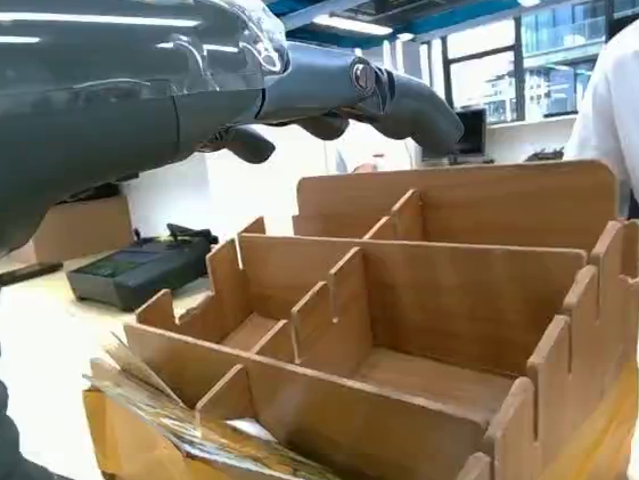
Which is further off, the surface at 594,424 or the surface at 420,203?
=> the surface at 420,203
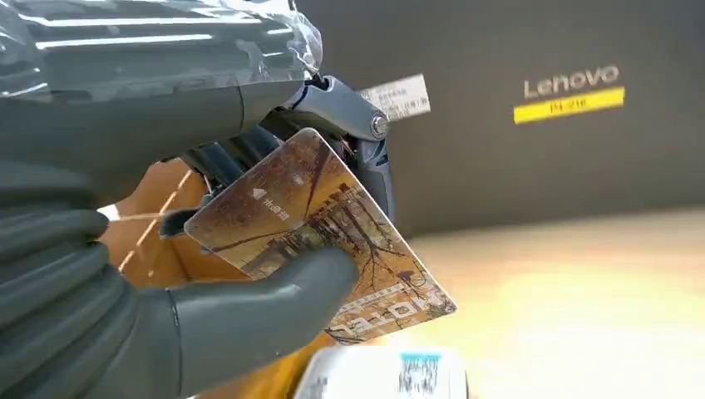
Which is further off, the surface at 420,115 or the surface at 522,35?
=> the surface at 420,115
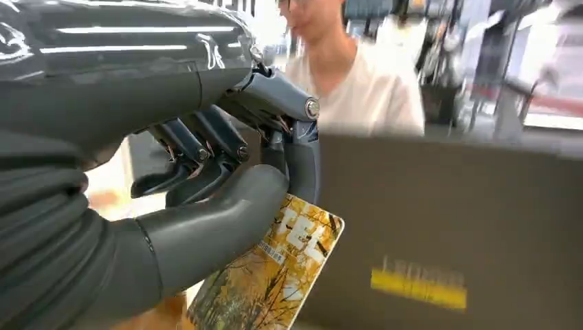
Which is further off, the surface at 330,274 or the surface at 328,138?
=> the surface at 330,274
